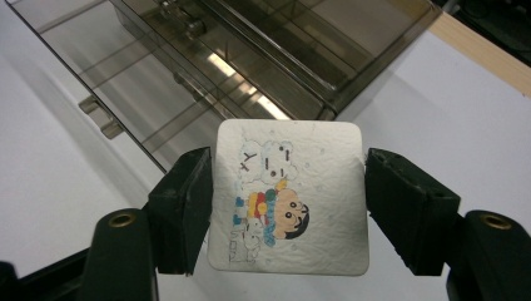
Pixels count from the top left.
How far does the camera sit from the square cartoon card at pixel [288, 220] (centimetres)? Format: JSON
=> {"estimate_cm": 8.5}
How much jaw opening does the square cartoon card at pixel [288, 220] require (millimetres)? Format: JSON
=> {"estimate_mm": 48}
